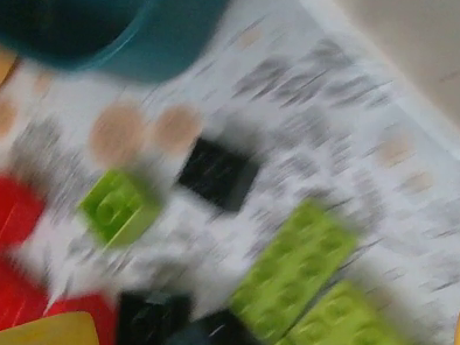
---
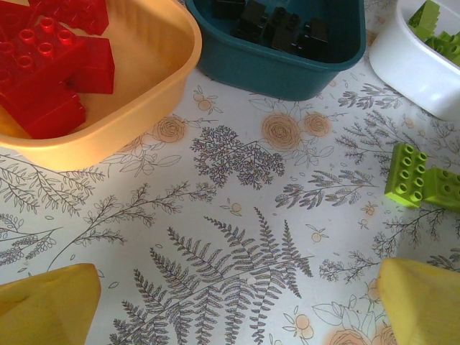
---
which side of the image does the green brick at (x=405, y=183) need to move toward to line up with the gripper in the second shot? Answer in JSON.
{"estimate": "left"}
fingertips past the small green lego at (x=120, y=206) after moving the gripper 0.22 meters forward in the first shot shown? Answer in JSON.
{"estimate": true}
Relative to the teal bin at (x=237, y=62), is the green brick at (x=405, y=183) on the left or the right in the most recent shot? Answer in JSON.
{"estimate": "right"}
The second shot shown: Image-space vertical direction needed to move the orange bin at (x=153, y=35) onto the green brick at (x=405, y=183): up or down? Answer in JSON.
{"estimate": "down"}
